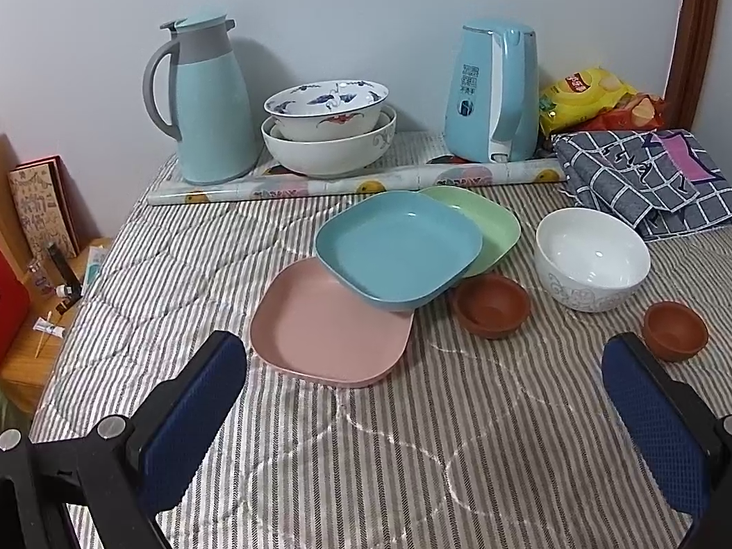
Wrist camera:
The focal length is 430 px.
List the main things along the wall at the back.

There is a light blue jug, two stacked bowls, a light blue kettle, and yellow and red snack bags.

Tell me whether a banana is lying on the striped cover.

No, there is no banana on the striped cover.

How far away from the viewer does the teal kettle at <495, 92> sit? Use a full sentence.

The distance from the camera to the teal kettle at <495, 92> is 55.9 centimetres.

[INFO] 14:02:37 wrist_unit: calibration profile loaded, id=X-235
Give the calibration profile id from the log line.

X-235

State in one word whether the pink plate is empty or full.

Empty

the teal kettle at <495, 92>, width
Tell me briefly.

The teal kettle at <495, 92> measures 13.0 centimetres across.

